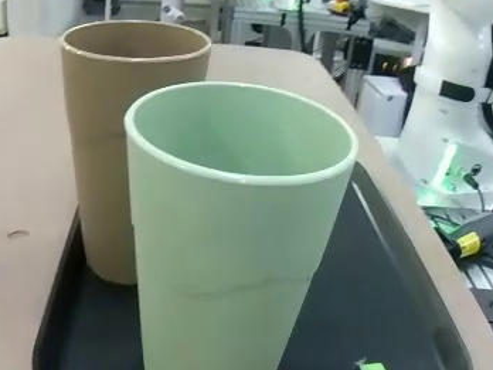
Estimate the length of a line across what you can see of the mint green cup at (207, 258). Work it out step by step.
True size ≈ 7.2 cm
Edge pixels: (137, 264), (323, 250)
Size in pixels = sqrt((323 - 137)^2 + (264 - 250)^2) = 187 px
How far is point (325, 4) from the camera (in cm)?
218.4
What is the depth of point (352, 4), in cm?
216.7
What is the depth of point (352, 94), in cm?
241.6
